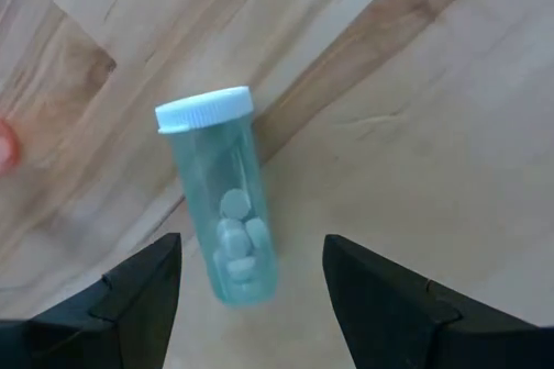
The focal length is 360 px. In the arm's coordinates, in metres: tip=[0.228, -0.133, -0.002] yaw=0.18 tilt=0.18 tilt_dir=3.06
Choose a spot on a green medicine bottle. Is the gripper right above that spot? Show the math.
Green medicine bottle: at (226, 198)
Spot straight below the gripper: (261, 243)
Offset right in the image ≈ -0.011 m
Offset up in the image ≈ 0.015 m
Image right, in the arm's axes = (cos(yaw), sin(yaw)) = (cos(0.18), sin(0.18)) = (0.984, 0.179)
Image up, in the arm's axes = (-sin(yaw), cos(yaw)) = (-0.179, 0.984)
Move = offset right × image right + offset up × image up = -0.011 × (0.984, 0.179) + 0.015 × (-0.179, 0.984) = (-0.014, 0.013) m
Target = tip + move = (0.228, -0.133) + (-0.014, 0.013) = (0.214, -0.120) m
Length of the move = √((-0.014)² + 0.013²) = 0.019 m
Lined up (within 0.02 m)? 0.019 < 0.02, so yes
